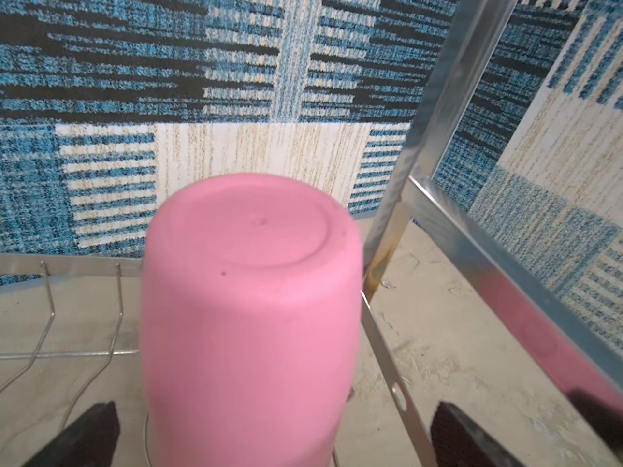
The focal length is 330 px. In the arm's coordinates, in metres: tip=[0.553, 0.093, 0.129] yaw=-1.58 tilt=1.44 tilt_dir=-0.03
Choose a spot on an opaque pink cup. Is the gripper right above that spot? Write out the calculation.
Opaque pink cup: at (252, 346)
Spot straight below the gripper: (270, 427)
Gap right in the picture ≈ -0.010 m
Gap up in the picture ≈ -0.002 m
Picture right, in the arm's axes = (cos(yaw), sin(yaw)) = (cos(-1.58), sin(-1.58)) = (-0.009, -1.000)
Picture up, in the arm's axes = (-sin(yaw), cos(yaw)) = (1.000, -0.009)
Move = gap right · picture right + gap up · picture up = -0.010 · (-0.009, -1.000) + (-0.002) · (1.000, -0.009) = (-0.002, 0.010) m
Target = tip + move = (0.553, 0.093) + (-0.002, 0.010) = (0.551, 0.103) m
Length of the move = √((-0.002)² + 0.010²) = 0.010 m
Lined up (within 0.02 m)? 0.010 < 0.02, so yes
